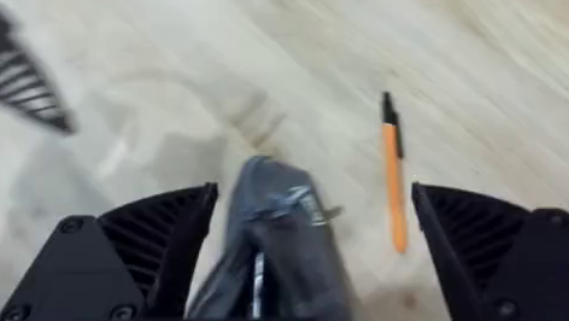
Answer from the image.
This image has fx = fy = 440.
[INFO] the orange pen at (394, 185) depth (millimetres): 380
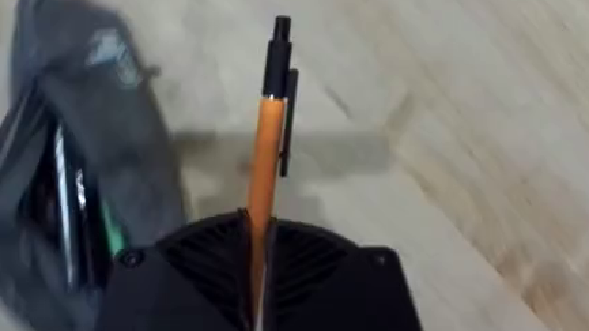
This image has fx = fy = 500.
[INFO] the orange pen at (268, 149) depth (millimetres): 190
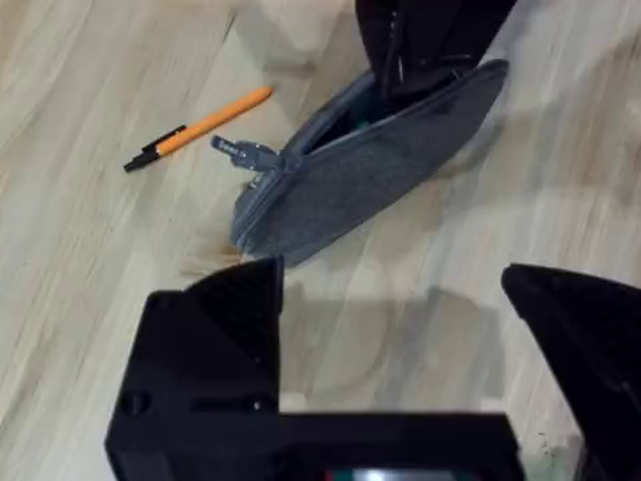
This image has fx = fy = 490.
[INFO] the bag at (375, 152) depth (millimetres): 337
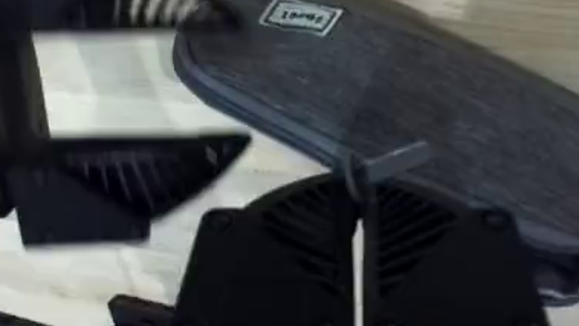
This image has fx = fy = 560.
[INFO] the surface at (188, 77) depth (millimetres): 253
